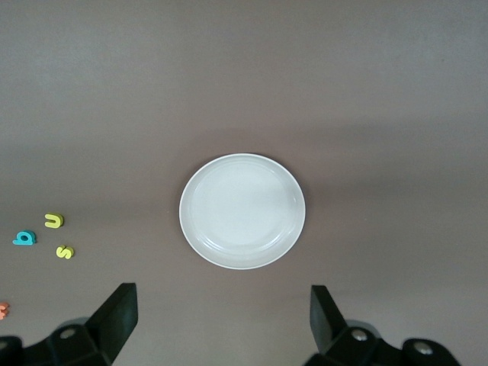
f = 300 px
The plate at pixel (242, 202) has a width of 0.197 m.
